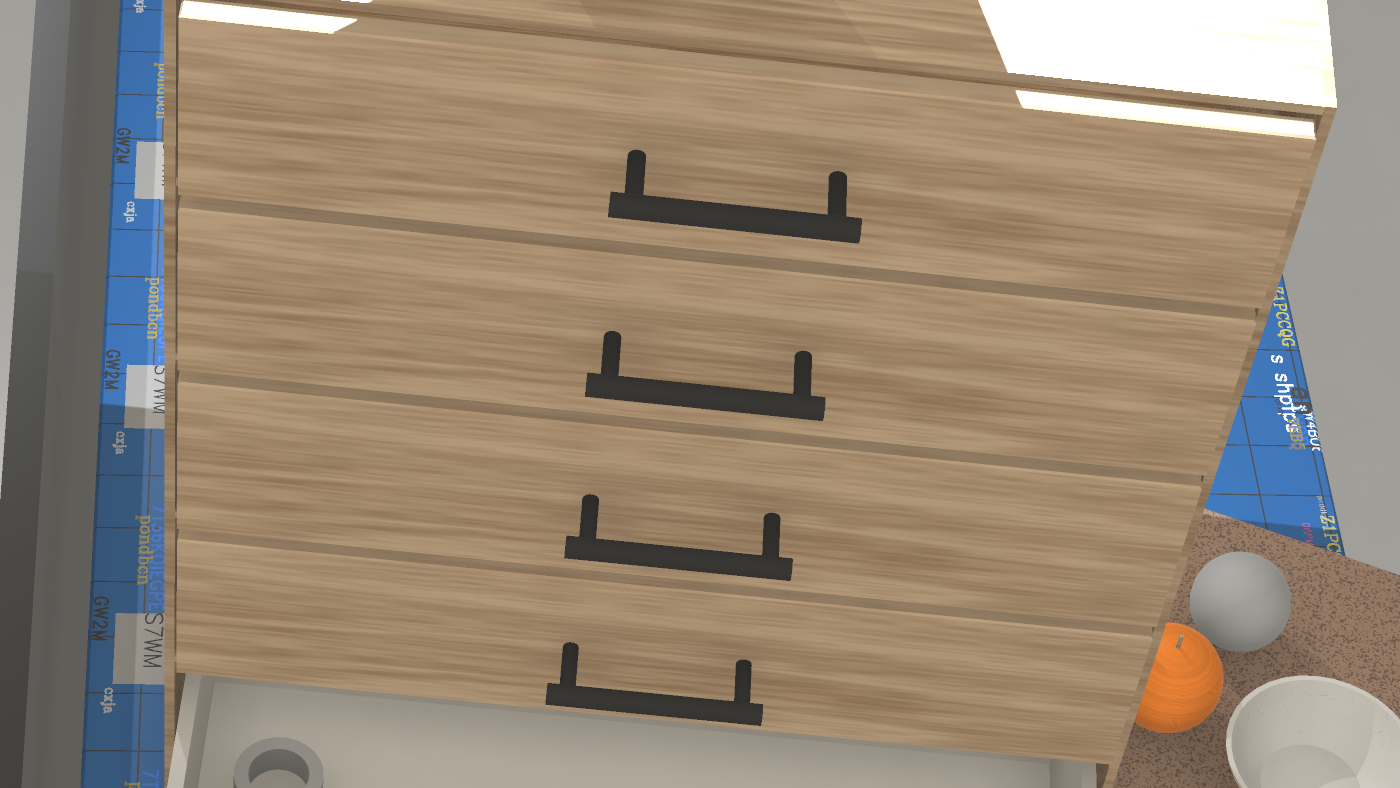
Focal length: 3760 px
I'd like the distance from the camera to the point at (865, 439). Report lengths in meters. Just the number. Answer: 1.74
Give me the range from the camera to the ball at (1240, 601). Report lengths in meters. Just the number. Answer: 2.09
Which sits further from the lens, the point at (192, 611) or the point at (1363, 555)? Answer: point at (1363, 555)
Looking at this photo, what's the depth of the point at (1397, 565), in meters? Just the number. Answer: 3.04
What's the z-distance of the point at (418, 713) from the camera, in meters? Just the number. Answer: 2.04
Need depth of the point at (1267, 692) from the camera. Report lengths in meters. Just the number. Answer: 2.08
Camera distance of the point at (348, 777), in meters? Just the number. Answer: 2.00
